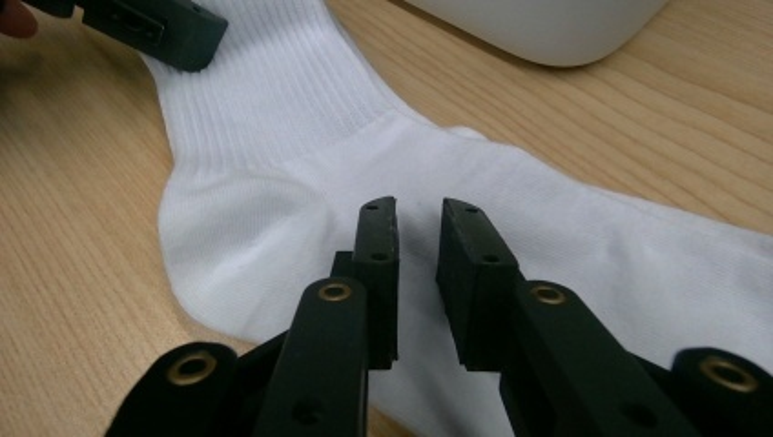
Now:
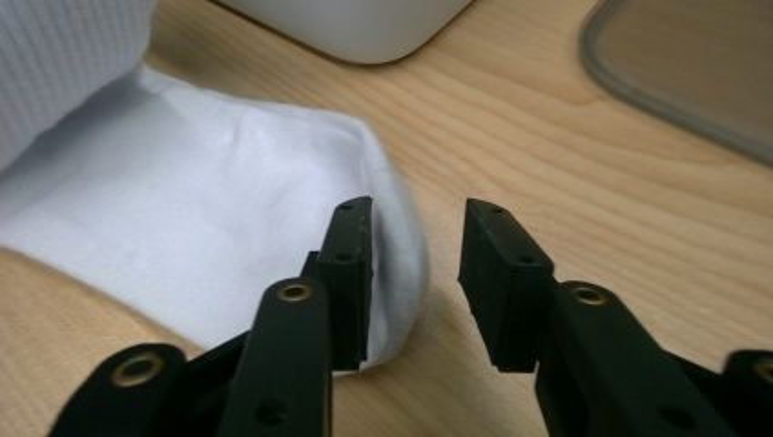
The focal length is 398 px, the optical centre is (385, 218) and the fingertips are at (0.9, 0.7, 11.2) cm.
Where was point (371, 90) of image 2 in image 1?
[556, 97]
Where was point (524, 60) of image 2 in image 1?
[738, 73]
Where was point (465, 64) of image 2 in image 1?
[667, 74]
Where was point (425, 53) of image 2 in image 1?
[616, 58]
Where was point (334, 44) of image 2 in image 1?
[512, 42]
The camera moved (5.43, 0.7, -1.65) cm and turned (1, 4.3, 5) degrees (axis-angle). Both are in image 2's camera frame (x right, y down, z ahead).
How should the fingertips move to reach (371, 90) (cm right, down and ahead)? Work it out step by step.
Same point in image 1: (556, 97)
Lens distortion: small
Corrected for the turn = (556, 97) rotated by (-1, -4.3, -5) degrees = (511, 95)
Parallax in x = 511 - 371 = 140 px
Pixels from centre = 511 - 385 = 126 px
Depth = (focal length * move right - pixels from centre * move ahead) / parallax = (398 * 5.43 - 126 * (-1.65)) / 140 = (2161.14 - (-207.9)) / 140 = 2369.04 / 140 = 16.9 cm
Right of the camera = (x - centre x) * depth / focal length = (371 - 385) * 16.9 / 398 = -0.6 cm
Down from the camera = (y - centre y) * depth / focal length = (90 - 218) * 16.9 / 398 = -5.4 cm
Offset = (right, down, depth) - fingertips = (-0.6, -5.4, 16.9) - (0.9, 0.7, 11.2) = (-1.5, -6.1, 5.7) cm
If I closed now, would that point be between the fingertips? no
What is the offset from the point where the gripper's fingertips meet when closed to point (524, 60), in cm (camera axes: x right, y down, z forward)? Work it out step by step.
Same point in image 1: (738, 73)
Lens distortion: small
Corrected for the turn = (738, 73) rotated by (-1, -4.3, -5) degrees = (673, 62)
Parallax in x = 673 - 524 = 149 px
Pixels from centre = 673 - 385 = 288 px
Depth = (focal length * move right - pixels from centre * move ahead) / parallax = (398 * 5.43 - 288 * (-1.65)) / 149 = (2161.14 - (-475.2)) / 149 = 2636.34 / 149 = 17.7 cm
Right of the camera = (x - centre x) * depth / focal length = (524 - 385) * 17.7 / 398 = 6.2 cm
Down from the camera = (y - centre y) * depth / focal length = (60 - 218) * 17.7 / 398 = -7.0 cm
Offset = (right, down, depth) - fingertips = (6.2, -7.0, 17.7) - (0.9, 0.7, 11.2) = (5.3, -7.7, 6.5) cm
If I closed now, would that point be between the fingertips? no
